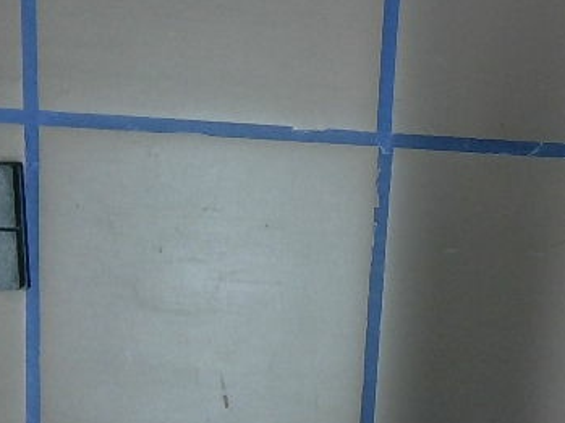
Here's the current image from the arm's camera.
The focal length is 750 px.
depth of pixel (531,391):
20.7 inches.
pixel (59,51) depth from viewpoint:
20.5 inches.
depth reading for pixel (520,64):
19.2 inches.
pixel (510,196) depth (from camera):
19.8 inches.
